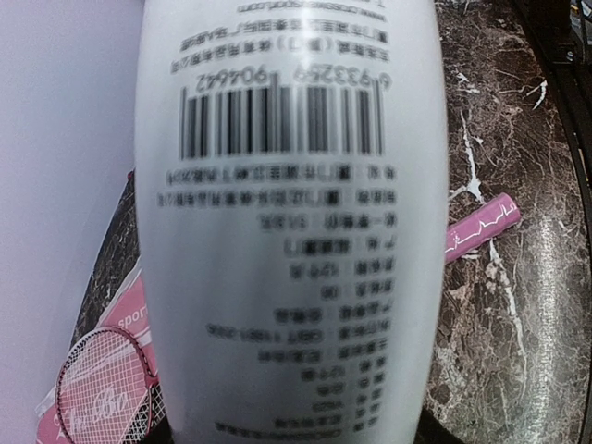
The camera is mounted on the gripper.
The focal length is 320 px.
Judging from the image, how far is pixel (80,367) from pixel (33,142)? [cm] 39.4
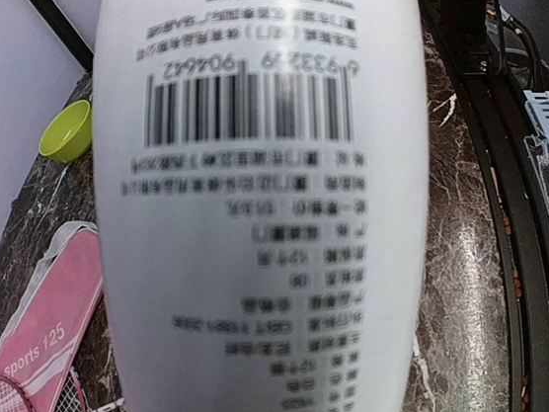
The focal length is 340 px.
Judging from the image, how far is pixel (35,57) from pixel (25,292)? [cm] 51.6
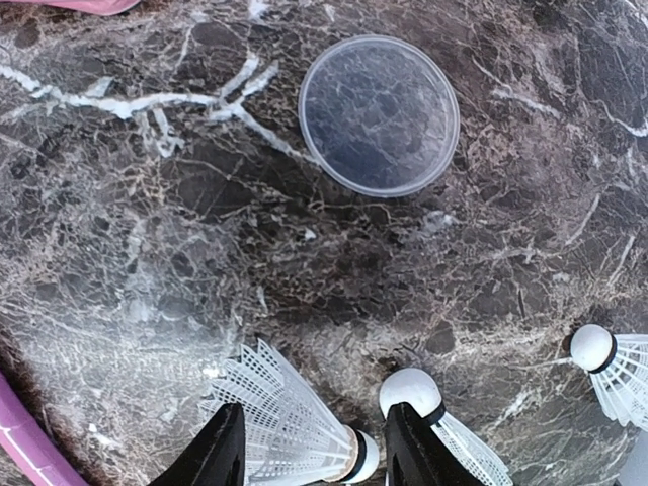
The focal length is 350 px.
Judging from the image, how far is pixel (404,69) from pixel (143,362)? [cm] 17.0
